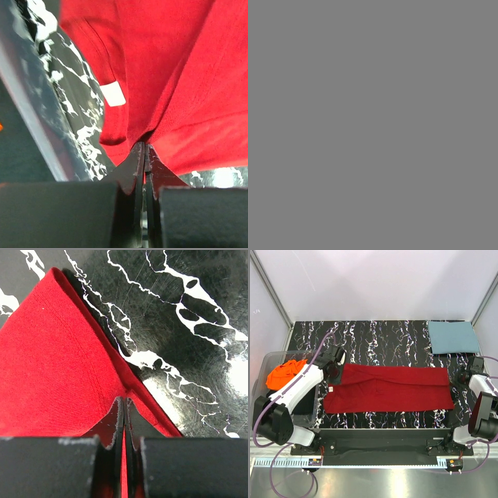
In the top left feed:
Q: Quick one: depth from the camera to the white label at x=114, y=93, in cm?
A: Maybe 23.3 cm.
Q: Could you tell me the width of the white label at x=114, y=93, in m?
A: Looks like 0.021 m.
